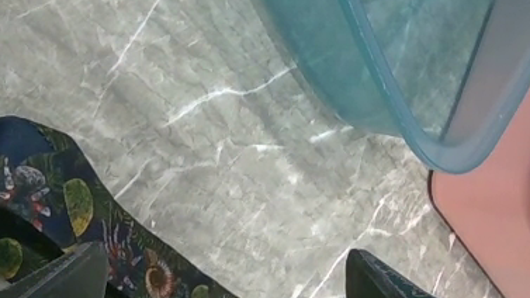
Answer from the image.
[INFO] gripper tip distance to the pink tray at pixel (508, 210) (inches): 11.3
